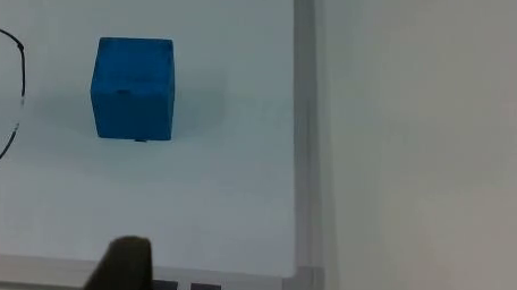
true width of the blue cube	2.0 inches.
the blue cube depth	17.0 inches.
